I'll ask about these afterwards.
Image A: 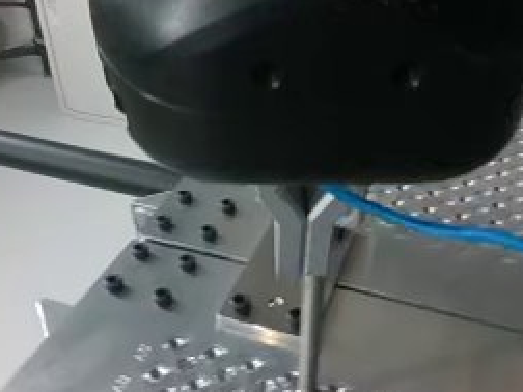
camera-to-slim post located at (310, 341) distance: 0.255 m
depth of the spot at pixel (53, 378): 0.289 m
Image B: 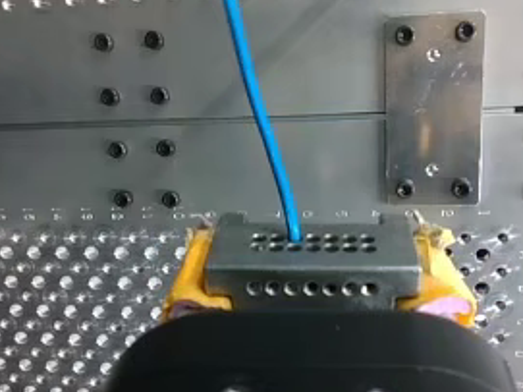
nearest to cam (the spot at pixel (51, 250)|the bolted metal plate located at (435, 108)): the bolted metal plate located at (435, 108)
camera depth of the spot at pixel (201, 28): 0.355 m
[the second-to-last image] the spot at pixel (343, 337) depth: 0.312 m
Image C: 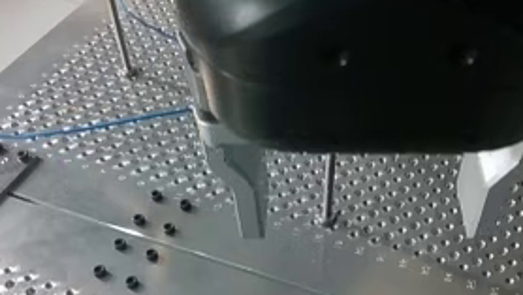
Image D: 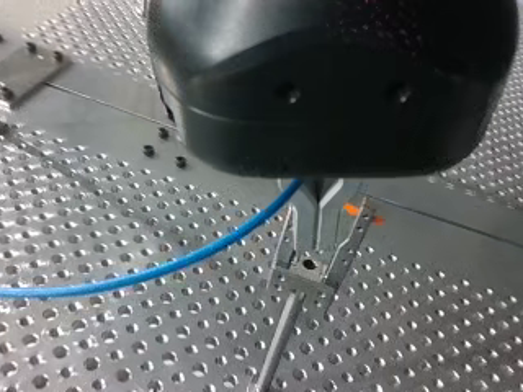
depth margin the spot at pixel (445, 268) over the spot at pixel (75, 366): 0.117 m
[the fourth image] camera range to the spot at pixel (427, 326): 0.361 m
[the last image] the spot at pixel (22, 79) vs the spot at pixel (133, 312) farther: the spot at pixel (22, 79)
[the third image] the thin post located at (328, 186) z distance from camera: 0.493 m
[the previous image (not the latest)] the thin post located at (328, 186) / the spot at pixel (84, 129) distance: 0.272 m
